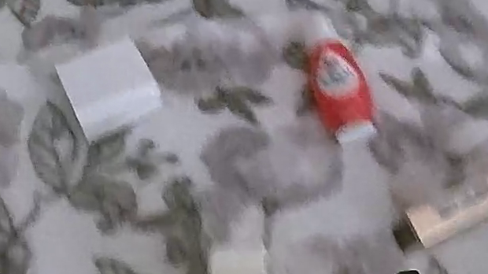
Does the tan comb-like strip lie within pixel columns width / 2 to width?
yes
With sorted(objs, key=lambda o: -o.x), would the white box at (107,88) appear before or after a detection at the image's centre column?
after
